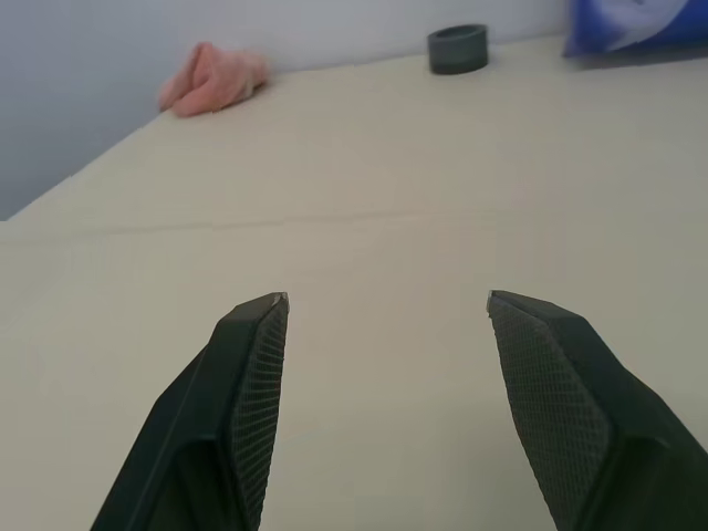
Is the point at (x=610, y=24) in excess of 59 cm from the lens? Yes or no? No
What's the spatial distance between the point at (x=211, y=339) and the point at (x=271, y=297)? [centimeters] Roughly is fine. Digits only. 2
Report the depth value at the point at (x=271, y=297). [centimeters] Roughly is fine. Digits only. 9
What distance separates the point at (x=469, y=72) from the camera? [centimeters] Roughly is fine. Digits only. 44
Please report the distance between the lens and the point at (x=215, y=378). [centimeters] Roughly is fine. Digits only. 7
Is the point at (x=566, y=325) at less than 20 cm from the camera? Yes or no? Yes
